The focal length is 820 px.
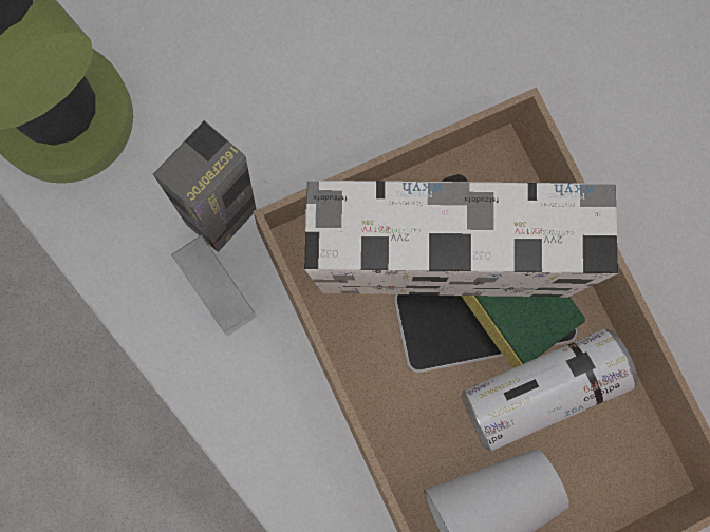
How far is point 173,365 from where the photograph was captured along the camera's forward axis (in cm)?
70.8

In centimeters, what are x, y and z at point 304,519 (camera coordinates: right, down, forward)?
(-4.3, 21.6, 69.8)

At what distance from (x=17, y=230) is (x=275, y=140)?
1.049 meters

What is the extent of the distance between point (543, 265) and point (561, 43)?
1.086ft

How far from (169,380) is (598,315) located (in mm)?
385

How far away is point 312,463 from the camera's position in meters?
0.705

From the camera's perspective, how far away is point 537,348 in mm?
684

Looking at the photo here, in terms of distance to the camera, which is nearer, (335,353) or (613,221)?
(613,221)

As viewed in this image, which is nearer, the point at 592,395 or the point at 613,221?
the point at 613,221

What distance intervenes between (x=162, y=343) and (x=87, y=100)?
21.2cm

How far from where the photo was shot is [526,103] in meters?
0.707

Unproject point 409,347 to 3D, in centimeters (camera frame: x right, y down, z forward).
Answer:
(4.7, 7.1, 71.5)

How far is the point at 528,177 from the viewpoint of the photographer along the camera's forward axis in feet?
2.472

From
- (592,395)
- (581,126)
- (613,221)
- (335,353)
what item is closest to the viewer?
(613,221)

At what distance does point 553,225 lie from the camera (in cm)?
53.7

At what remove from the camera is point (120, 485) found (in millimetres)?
1558

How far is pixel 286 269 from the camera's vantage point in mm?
652
